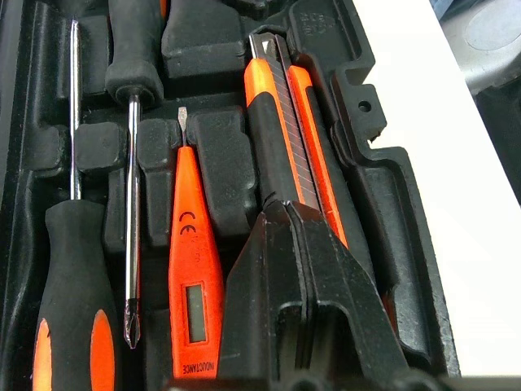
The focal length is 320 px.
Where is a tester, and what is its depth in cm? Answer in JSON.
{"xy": [194, 278], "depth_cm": 10.1}
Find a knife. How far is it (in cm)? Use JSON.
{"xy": [285, 131], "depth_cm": 11.8}
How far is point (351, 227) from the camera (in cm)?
11.0
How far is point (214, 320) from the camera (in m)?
0.098
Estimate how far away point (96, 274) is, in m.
0.104
